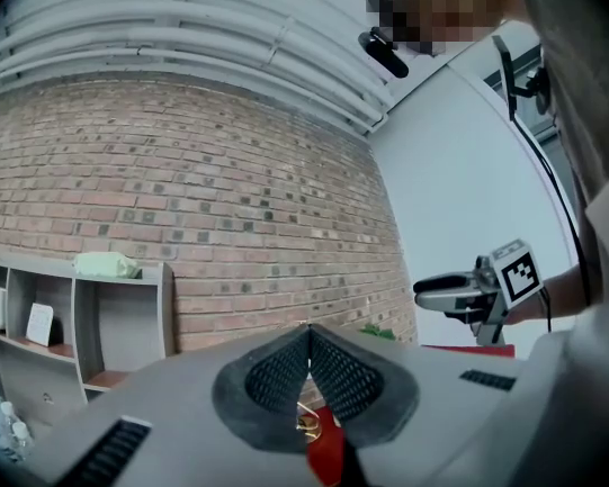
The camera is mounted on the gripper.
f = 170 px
From where this photo was taken, how far away is the point at 426,277?
(A) 1.06 m
(B) 0.54 m
A
In this picture, how far from the camera is the point at 307,147?
(A) 0.48 m
(B) 1.00 m
B
How much farther off is the point at 392,191 than the point at 351,282?
(A) 1.02 m
(B) 0.49 m
B
